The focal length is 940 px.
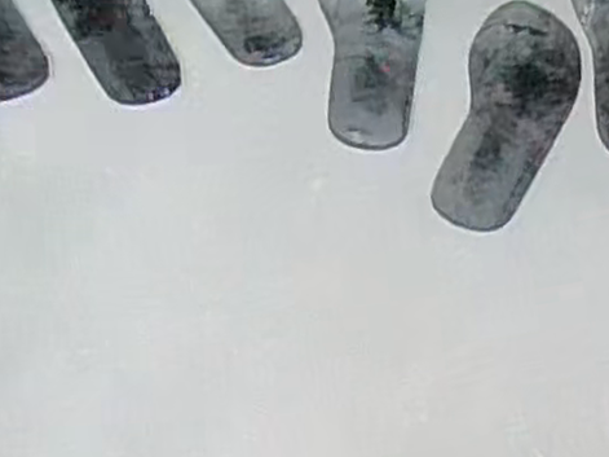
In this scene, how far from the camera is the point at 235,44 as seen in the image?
76.5cm

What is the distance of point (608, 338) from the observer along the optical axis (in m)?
0.605

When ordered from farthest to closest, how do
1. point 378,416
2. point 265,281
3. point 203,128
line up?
point 203,128
point 265,281
point 378,416

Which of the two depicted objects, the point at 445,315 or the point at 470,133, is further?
the point at 470,133

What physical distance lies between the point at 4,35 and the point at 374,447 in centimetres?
43.7

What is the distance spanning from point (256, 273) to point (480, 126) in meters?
0.221

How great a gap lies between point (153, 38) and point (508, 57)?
286 mm

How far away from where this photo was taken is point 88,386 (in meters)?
0.586

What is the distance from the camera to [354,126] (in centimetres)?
72.7

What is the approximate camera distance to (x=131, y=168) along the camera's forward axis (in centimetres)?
69.5

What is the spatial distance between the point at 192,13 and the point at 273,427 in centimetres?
36.4

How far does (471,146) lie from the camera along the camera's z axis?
2.358ft

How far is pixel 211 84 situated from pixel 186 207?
11.9cm

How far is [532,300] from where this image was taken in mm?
627

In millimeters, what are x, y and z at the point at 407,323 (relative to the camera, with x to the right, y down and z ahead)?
(68, 62, 618)

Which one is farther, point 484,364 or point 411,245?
point 411,245

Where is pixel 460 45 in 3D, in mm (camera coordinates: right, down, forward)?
(128, -149, 769)

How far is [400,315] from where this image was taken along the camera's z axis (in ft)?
2.043

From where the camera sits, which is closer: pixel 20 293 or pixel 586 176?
pixel 20 293

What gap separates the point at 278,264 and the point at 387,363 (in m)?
0.106

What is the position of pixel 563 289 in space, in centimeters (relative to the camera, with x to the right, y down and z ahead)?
(17.6, 4.1, 63.4)

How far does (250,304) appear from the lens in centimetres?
62.9

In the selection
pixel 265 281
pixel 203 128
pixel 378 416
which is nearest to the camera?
pixel 378 416
